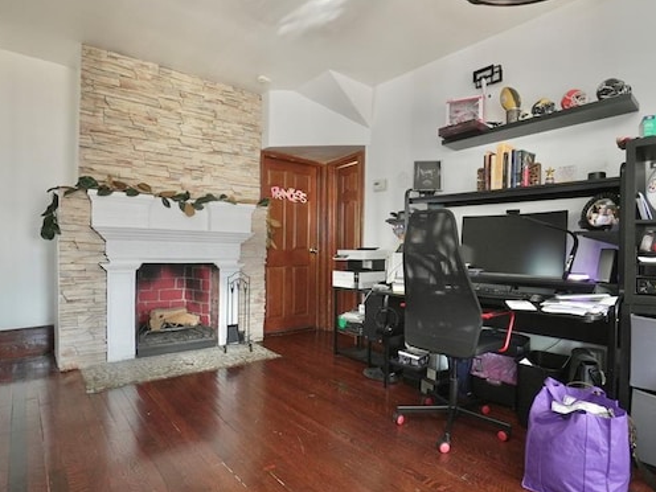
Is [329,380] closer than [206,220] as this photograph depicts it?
Yes

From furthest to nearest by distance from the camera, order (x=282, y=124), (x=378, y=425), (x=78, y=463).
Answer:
1. (x=282, y=124)
2. (x=378, y=425)
3. (x=78, y=463)

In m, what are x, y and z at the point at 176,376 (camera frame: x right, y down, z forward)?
(-1.15, 1.00, 2.98)

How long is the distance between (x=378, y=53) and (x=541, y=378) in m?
2.79

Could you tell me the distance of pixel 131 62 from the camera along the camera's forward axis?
359 cm

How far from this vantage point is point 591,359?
6.15ft

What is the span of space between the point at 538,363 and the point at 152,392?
2.53 meters

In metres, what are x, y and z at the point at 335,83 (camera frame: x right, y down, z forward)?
(0.08, -1.56, 3.79)

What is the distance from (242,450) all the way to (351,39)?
9.72ft

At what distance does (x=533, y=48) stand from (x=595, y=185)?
4.07 feet

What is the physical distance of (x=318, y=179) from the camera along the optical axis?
4847 millimetres

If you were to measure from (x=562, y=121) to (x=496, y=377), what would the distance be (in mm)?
1712

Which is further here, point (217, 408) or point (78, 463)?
point (217, 408)

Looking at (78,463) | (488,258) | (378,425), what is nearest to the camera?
(78,463)

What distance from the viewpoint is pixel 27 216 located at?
3618 millimetres

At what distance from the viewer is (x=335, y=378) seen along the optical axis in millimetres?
2920

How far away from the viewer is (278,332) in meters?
4.50

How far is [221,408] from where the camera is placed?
7.82 ft

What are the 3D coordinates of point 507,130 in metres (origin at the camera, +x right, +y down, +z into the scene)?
(1.26, -0.81, 2.66)

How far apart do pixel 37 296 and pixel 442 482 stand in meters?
3.77

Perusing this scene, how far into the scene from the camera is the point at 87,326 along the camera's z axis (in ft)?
10.8

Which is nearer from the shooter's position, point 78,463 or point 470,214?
point 78,463

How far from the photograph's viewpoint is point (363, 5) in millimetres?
2656
